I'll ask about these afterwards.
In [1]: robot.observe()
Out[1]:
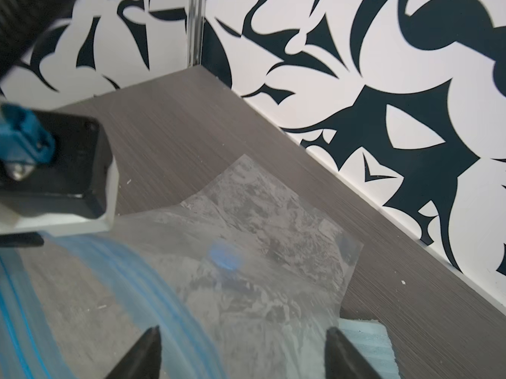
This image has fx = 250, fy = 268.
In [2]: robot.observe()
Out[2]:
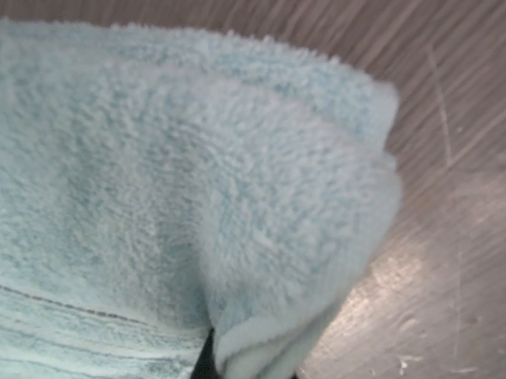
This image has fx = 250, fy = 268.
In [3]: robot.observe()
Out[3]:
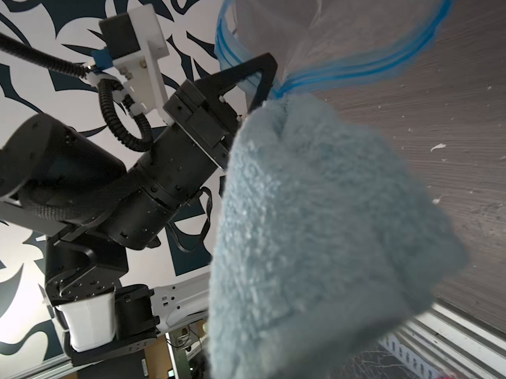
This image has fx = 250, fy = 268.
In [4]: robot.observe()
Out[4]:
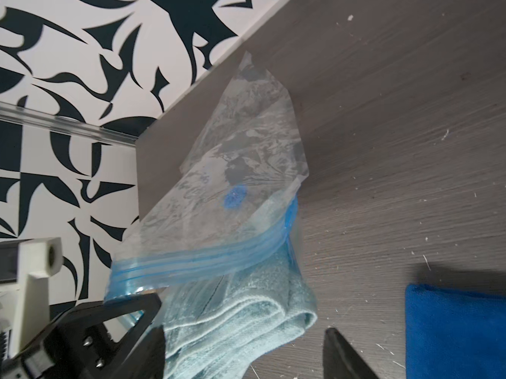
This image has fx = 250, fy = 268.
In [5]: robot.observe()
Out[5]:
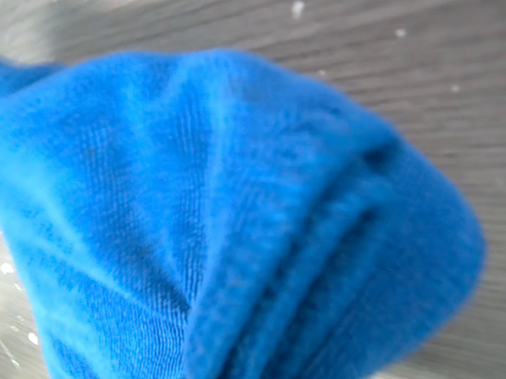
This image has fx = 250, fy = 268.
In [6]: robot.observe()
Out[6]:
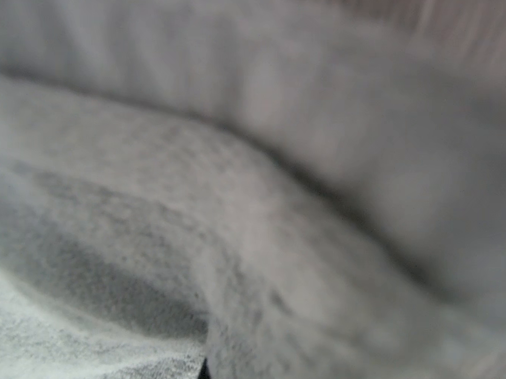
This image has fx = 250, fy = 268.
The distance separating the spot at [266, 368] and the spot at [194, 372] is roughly 0.043 meters.
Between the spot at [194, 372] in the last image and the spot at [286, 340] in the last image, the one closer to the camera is the spot at [286, 340] in the last image.
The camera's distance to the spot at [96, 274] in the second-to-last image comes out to 0.074 meters.
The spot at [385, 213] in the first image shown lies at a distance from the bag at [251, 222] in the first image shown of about 0.318 meters.
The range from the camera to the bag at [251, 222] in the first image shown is 0.463 meters.
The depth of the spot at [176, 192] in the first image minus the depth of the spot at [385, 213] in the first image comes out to -0.107 meters.
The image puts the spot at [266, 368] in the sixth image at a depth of 0.069 meters.
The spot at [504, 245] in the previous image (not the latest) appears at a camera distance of 0.065 meters.
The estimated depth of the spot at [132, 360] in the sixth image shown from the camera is 0.101 meters.
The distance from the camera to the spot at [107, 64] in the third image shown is 0.210 meters.
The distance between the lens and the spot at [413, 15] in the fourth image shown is 0.325 meters.
